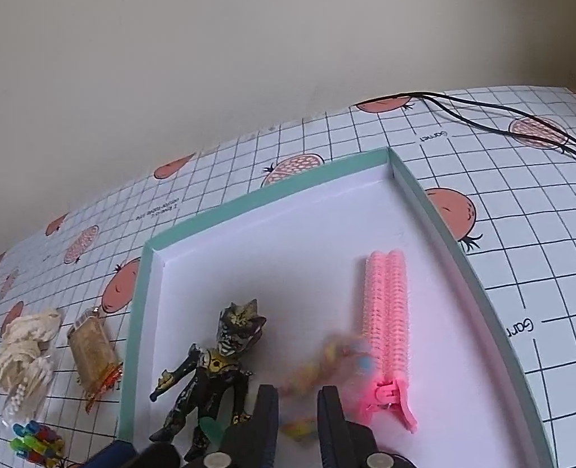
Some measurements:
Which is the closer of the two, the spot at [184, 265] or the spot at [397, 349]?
Out of the spot at [184, 265] and the spot at [397, 349], closest to the camera is the spot at [397, 349].
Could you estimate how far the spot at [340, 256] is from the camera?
In this image, the depth of the spot at [340, 256] is roughly 247 mm.
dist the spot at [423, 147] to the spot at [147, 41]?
Measured point to point, the spot at [423, 147] and the spot at [147, 41] are 385 mm apart.
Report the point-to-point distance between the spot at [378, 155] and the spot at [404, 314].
Measured point to point, the spot at [378, 155] and the spot at [404, 314] are 149 mm apart.
